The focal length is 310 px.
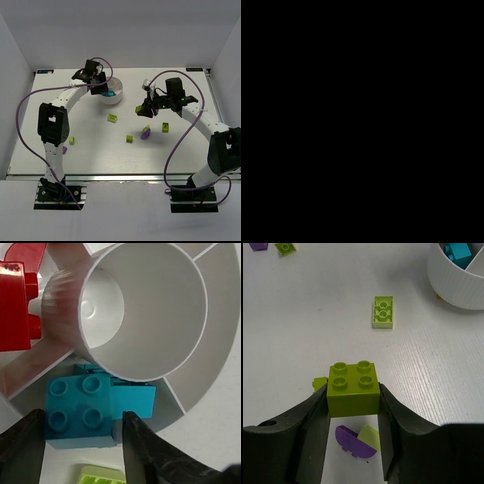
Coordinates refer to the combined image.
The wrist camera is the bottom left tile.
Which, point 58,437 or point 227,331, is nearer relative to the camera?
point 58,437

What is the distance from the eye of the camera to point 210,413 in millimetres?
314

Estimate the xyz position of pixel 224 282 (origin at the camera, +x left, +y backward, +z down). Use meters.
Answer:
(-0.060, -0.185, -0.046)

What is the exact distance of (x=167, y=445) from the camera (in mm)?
98

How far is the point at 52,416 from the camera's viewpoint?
0.455 ft

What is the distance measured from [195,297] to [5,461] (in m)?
0.110

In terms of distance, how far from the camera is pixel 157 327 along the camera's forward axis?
179 millimetres

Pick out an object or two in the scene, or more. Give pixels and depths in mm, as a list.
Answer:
- red brick (3,304): 114 mm
- cyan brick (84,409): 140 mm
- white dish (217,310): 191 mm

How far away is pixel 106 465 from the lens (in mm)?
278

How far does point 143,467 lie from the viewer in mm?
85

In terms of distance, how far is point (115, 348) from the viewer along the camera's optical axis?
0.692 ft

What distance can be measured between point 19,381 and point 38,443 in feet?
0.105

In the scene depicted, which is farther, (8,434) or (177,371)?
(177,371)

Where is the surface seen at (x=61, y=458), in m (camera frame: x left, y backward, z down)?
(0.052, -0.259, 0.084)

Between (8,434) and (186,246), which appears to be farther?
(186,246)

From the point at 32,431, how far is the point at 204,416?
22.9cm

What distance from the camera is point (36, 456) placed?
126 mm

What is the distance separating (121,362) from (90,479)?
129 millimetres
